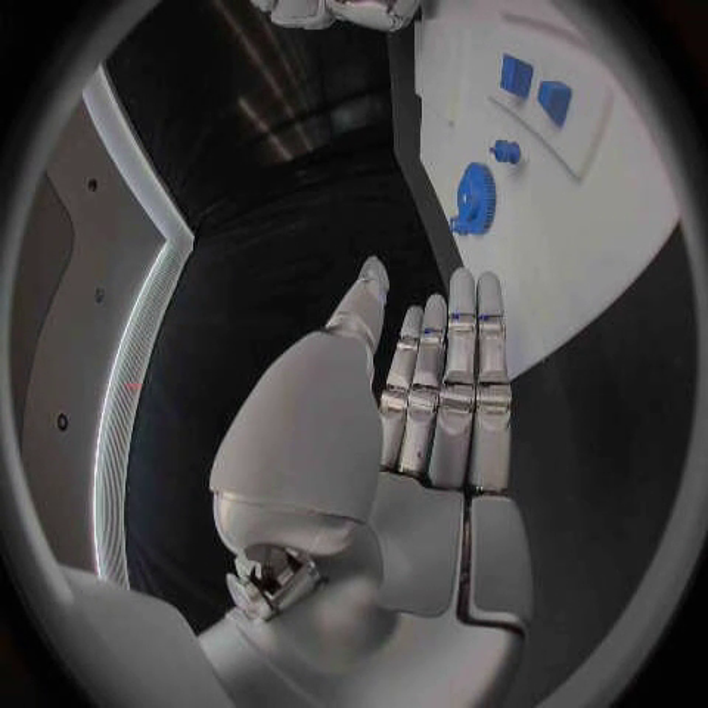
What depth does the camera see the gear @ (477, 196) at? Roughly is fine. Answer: About 16 cm
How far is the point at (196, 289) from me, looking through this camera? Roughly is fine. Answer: About 107 cm
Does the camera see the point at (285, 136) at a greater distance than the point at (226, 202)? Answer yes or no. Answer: No
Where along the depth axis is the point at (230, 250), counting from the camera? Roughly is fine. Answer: About 110 cm
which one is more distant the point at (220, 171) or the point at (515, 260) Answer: The point at (220, 171)
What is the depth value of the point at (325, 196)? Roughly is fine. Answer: About 104 cm
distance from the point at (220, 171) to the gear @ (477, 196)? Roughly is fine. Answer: About 150 cm
